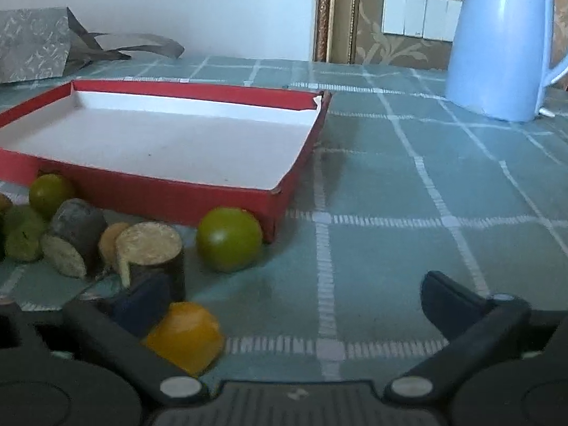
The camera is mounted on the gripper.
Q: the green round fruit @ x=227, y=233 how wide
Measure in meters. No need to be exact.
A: ~0.03 meters.
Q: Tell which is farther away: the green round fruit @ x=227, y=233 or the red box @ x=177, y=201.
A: The red box.
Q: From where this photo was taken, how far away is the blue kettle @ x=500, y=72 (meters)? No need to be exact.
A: ~0.47 meters.
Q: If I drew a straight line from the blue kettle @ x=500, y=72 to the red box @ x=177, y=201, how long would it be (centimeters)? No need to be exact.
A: ~45 centimeters.
